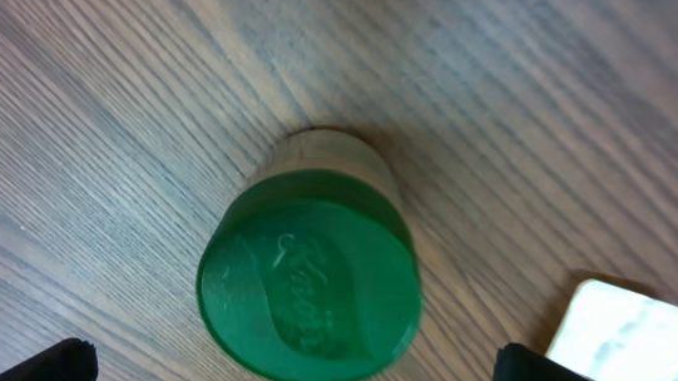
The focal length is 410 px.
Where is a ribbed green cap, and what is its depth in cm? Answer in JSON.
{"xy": [310, 283], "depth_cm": 11.2}
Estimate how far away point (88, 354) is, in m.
0.093
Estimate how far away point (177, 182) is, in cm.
20.0
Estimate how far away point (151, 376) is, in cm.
25.4
